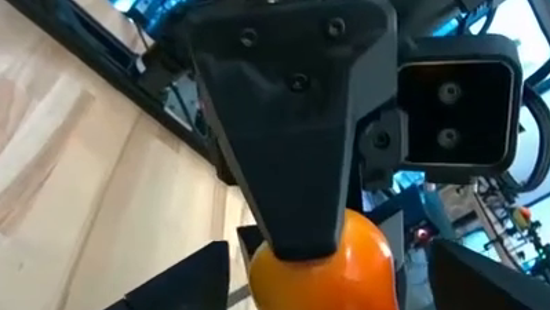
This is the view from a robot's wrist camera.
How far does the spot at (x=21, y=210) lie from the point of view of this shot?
Roughly 39.0 cm
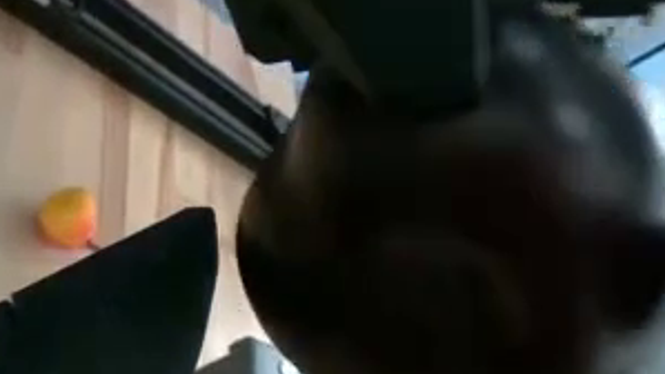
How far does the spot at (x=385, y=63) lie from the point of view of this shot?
Roughly 8.0 cm
